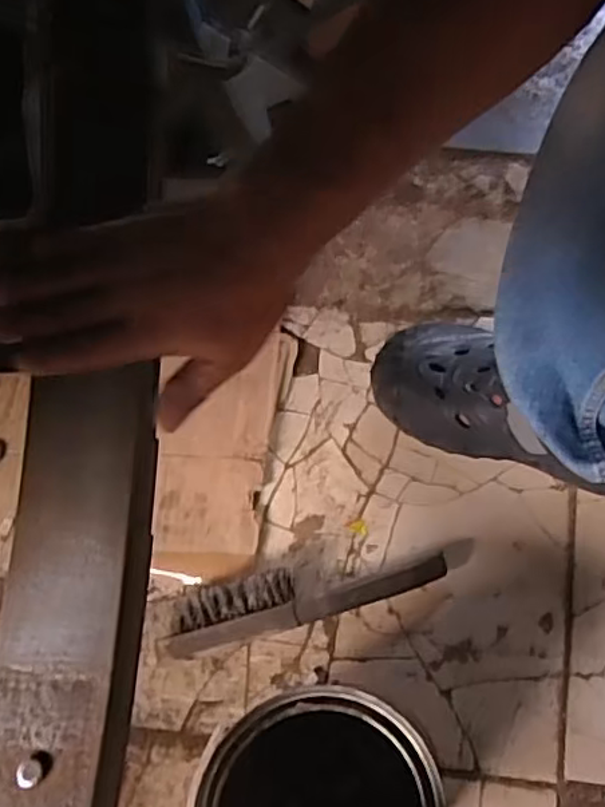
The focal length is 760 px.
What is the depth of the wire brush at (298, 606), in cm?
63.1
